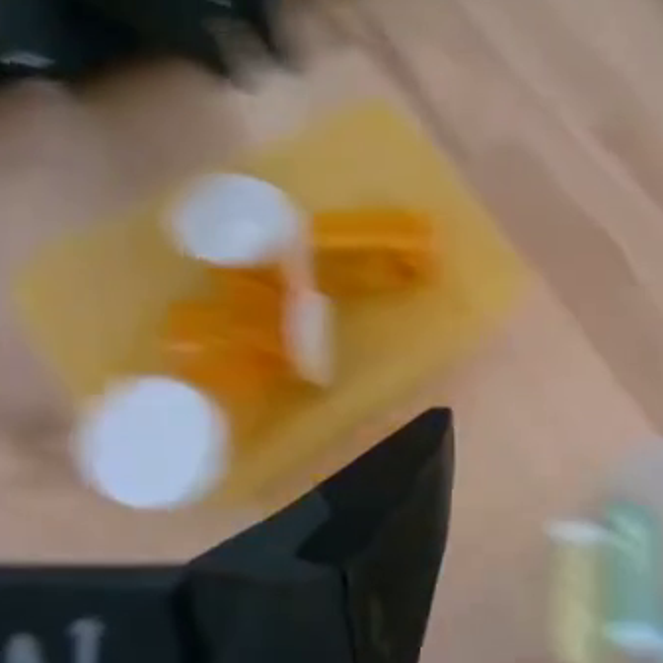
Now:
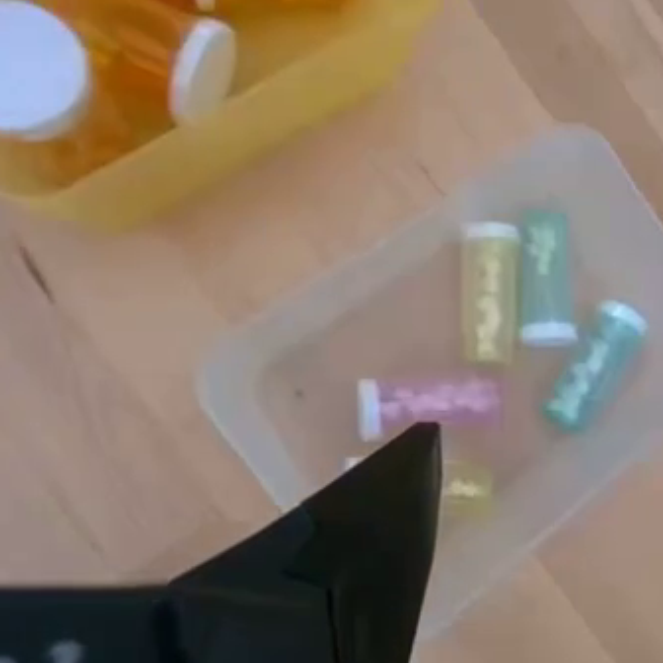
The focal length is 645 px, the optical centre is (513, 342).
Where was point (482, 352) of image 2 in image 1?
out of view
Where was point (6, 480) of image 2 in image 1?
out of view
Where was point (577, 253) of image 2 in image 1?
out of view
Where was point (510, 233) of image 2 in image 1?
[601, 536]
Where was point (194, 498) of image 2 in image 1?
out of view
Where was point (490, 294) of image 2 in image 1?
[583, 599]
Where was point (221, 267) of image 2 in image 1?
hidden
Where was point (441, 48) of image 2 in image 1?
[527, 350]
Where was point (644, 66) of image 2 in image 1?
out of view
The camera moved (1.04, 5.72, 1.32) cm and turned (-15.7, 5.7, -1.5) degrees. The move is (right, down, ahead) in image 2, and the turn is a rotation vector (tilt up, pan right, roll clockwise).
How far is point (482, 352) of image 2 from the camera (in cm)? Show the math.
In image 1: out of view, so can't triangulate
Estimated depth ≈ 30.4 cm
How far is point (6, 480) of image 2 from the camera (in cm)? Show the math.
In image 1: out of view, so can't triangulate
Estimated depth ≈ 24.8 cm
